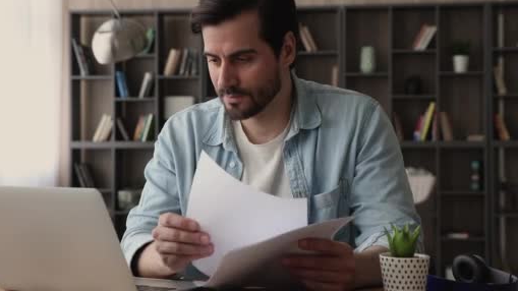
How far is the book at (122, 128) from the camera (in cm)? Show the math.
Endpoints: (116, 118), (127, 140)
Physical span ≈ 19.3 cm
Span in pixels = √((127 - 116)² + (140 - 118)²) = 25 px
Focal length ≈ 850 px
Distance = focal length × physical span / span in pixels = 850 × 19.3 / 25 = 656.2 cm
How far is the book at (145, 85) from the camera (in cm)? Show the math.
Endpoints: (150, 71), (142, 98)
Physical span ≈ 21.1 cm
Span in pixels = √((150 - 142)² + (98 - 71)²) = 28 px
Distance = focal length × physical span / span in pixels = 850 × 21.1 / 28 = 640.5 cm
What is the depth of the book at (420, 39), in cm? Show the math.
Endpoints: (430, 24), (416, 50)
Physical span ≈ 21.5 cm
Span in pixels = √((430 - 416)² + (50 - 24)²) = 30 px
Distance = focal length × physical span / span in pixels = 850 × 21.5 / 30 = 609.2 cm
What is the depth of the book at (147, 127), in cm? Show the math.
Endpoints: (151, 113), (143, 141)
Physical span ≈ 22.2 cm
Span in pixels = √((151 - 143)² + (141 - 113)²) = 29 px
Distance = focal length × physical span / span in pixels = 850 × 22.2 / 29 = 650.7 cm
